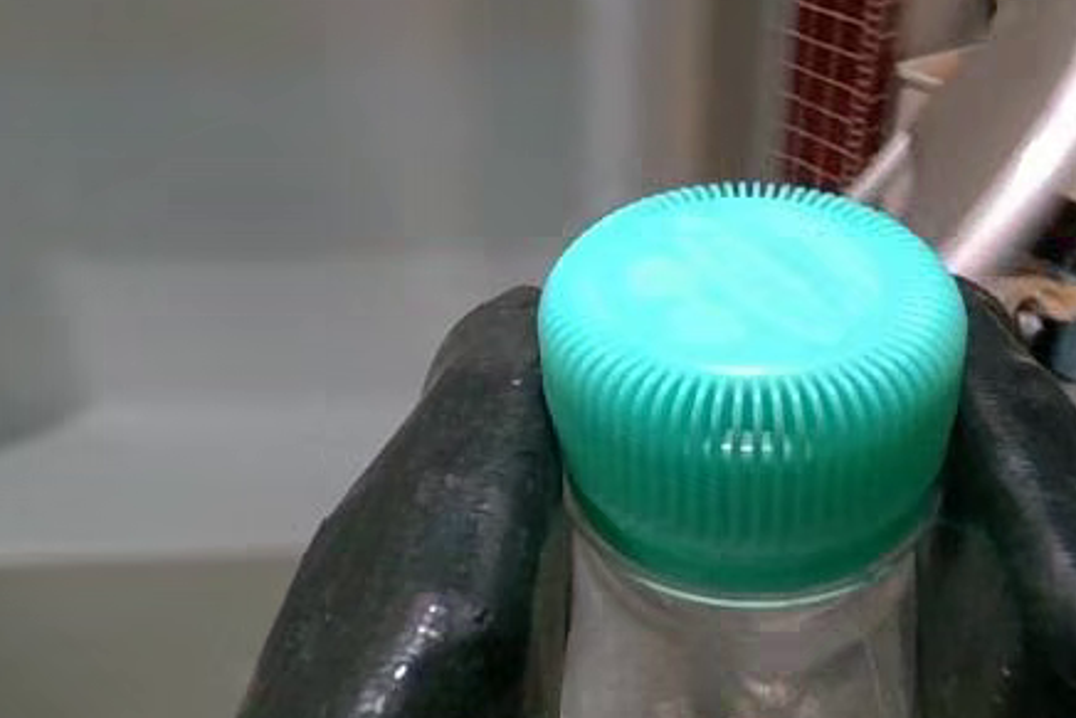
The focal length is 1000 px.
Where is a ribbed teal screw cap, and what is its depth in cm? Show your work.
Pixel: (753, 344)
Opposite edges: (546, 389), (958, 389)
Apparent span = 958 − 546 = 412 px
True span ≈ 2.8 cm
Distance = focal length × true span / apparent span = 1000 × 2.8 / 412 = 6.8 cm
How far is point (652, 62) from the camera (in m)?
0.259
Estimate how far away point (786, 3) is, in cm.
28.1
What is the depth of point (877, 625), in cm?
7.4
